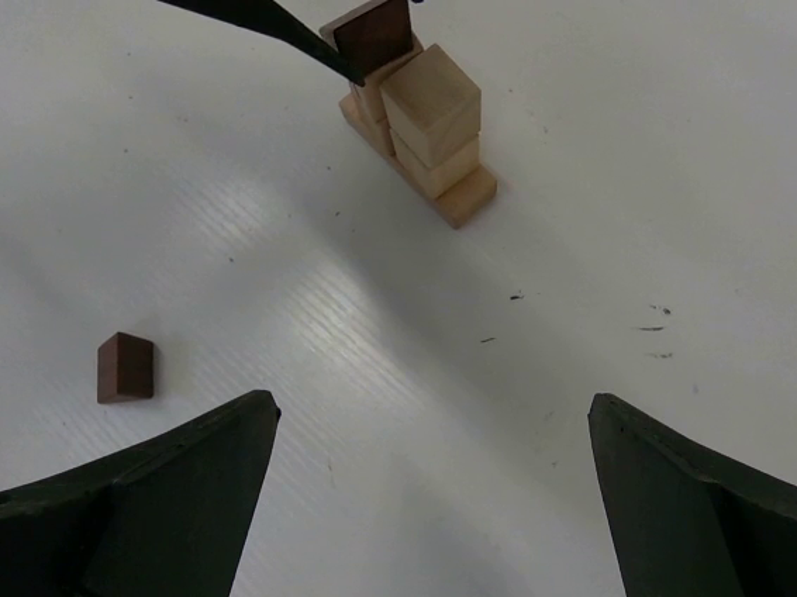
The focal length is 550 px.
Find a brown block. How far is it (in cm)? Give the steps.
Position in the image: (127, 355)
Edge pixels: (125, 334), (125, 400)
Size in pixels = 400 - 334 = 66 px
True size: about 3.2 cm
Distance = focal length * true size / size in pixels = 550 * 3.2 / 66 = 26.7 cm
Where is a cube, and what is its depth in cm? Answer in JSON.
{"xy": [434, 179], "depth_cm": 25.2}
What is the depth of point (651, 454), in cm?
10.3
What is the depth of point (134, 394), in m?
0.264
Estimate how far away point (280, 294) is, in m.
0.282
